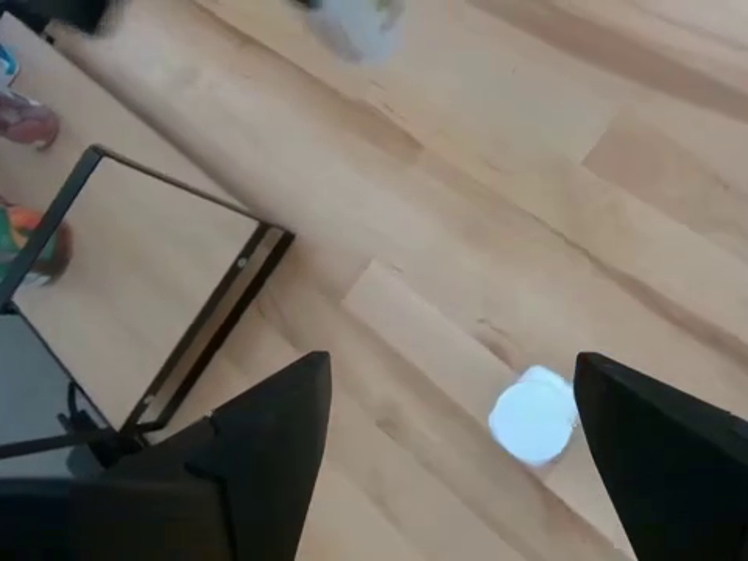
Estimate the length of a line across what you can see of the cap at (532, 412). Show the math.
Real size ~ 3.9 cm
Edge pixels: (508, 388), (566, 446)
Size in pixels = sqrt((566 - 508)**2 + (446 - 388)**2) = 82 px
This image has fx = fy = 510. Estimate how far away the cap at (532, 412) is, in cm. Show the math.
Distance = focal length * real size / size in pixels = 510 * 3.9 / 82 = 24.3 cm
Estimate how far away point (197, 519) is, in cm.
5.3
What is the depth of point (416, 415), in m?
0.358
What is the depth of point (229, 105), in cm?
45.6
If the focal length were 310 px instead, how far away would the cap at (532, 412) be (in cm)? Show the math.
Distance = focal length * real size / size in pixels = 310 * 3.9 / 82 = 14.7 cm
